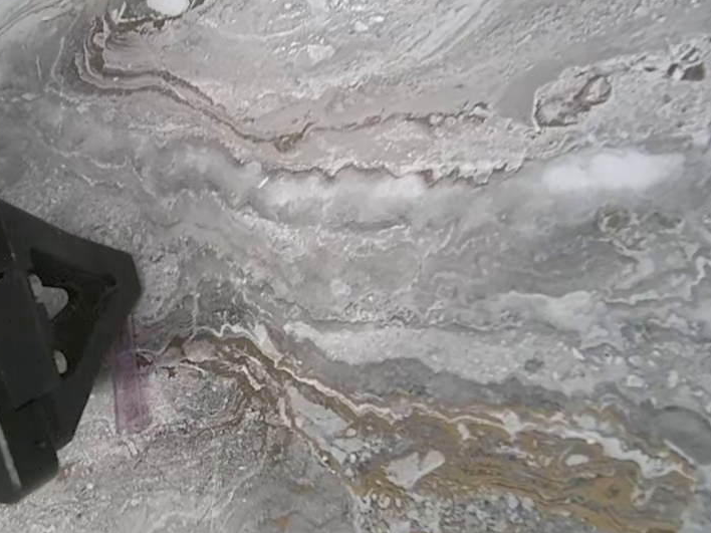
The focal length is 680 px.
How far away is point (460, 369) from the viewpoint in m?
0.210

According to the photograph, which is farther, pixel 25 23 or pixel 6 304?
pixel 25 23

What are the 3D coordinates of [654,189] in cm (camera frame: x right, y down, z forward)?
(7.8, -1.7, 21.9)

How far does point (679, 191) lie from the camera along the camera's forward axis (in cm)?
21.8

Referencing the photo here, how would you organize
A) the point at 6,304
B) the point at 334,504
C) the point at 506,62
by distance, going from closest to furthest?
the point at 6,304
the point at 334,504
the point at 506,62

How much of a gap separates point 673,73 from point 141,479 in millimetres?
197

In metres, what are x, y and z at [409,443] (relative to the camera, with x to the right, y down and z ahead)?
(0.014, 0.049, 0.204)

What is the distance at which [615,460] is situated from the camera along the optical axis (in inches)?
7.61

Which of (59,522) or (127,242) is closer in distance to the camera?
(59,522)

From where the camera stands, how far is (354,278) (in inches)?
8.95

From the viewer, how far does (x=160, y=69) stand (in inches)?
11.03

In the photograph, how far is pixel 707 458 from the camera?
0.190m

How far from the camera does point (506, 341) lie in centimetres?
21.0

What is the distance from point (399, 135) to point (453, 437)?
9.6 cm

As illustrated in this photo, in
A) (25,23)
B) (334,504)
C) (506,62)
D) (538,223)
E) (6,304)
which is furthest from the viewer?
(25,23)

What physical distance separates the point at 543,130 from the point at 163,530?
0.546 ft

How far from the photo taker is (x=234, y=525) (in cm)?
20.3

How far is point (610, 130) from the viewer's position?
22.9 centimetres

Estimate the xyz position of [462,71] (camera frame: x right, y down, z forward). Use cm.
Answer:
(3.0, -5.7, 24.7)

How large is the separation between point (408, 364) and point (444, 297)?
0.072ft

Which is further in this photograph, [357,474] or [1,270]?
[357,474]

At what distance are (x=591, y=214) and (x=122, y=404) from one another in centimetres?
15.8

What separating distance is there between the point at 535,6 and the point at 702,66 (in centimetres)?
5.1
